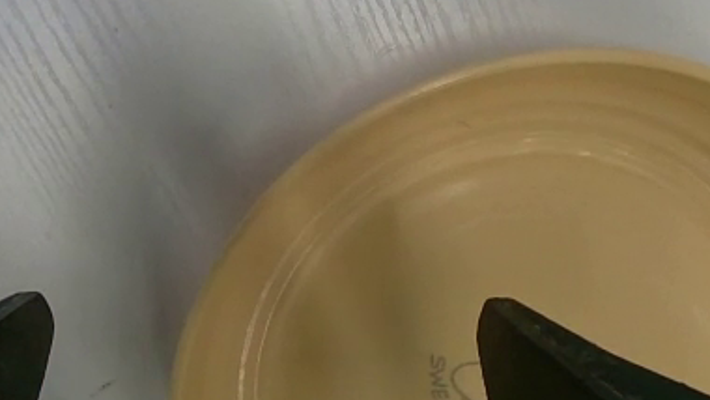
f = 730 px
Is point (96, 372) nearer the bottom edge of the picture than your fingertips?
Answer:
yes
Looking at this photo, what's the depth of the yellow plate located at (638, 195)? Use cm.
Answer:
19.4 centimeters
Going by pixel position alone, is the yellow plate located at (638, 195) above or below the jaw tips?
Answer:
above
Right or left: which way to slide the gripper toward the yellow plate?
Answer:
right
